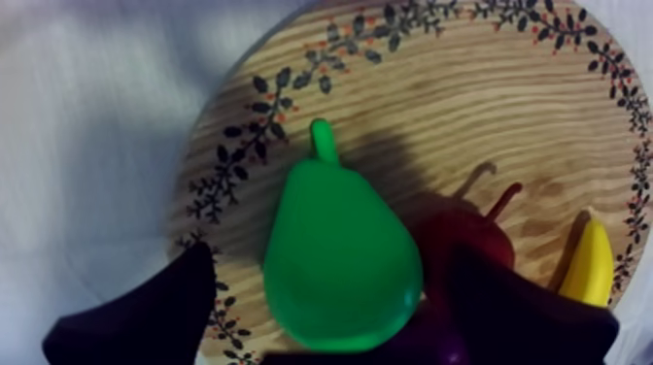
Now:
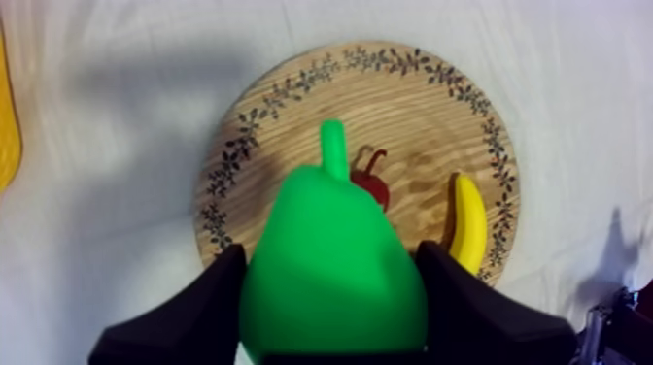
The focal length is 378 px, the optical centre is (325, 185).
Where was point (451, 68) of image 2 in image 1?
[620, 53]
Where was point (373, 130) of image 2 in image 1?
[493, 133]
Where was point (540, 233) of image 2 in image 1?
[641, 289]
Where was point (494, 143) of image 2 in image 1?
[641, 176]
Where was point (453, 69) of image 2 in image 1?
[622, 56]
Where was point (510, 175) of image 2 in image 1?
[644, 221]
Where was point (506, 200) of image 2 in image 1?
[629, 253]
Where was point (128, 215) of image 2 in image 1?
[70, 227]
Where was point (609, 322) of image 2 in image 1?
out of view
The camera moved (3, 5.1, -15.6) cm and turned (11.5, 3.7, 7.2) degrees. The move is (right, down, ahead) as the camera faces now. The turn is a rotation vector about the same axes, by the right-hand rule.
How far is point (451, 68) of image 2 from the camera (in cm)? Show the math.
Match in image 1: (620, 53)
Lens distortion: too large to triangulate
Depth by eye ≈ 33.8 cm
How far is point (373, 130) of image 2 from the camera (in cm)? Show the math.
Match in image 1: (493, 133)
Lens distortion: too large to triangulate
Depth by eye ≈ 34.4 cm
